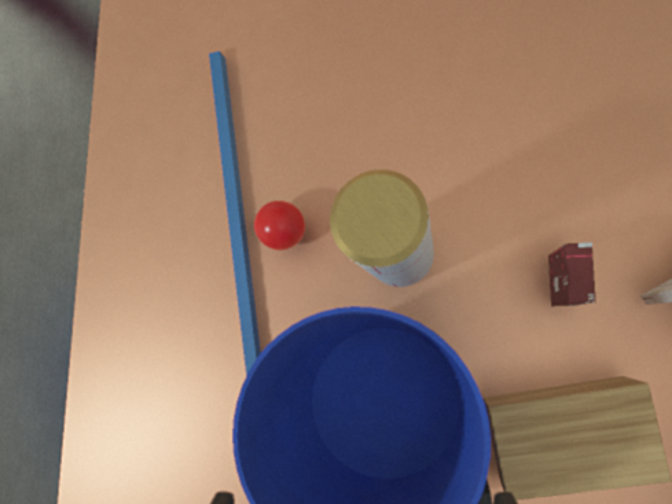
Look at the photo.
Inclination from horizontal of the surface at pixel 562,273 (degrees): 88
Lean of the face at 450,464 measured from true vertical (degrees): 8
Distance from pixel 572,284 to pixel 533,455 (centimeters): 11
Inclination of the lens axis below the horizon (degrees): 74
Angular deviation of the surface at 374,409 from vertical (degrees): 90
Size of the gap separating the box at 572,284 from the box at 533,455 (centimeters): 6
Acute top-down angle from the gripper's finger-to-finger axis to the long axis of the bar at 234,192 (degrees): 81
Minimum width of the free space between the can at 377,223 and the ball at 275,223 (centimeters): 5
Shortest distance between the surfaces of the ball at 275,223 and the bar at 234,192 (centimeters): 2
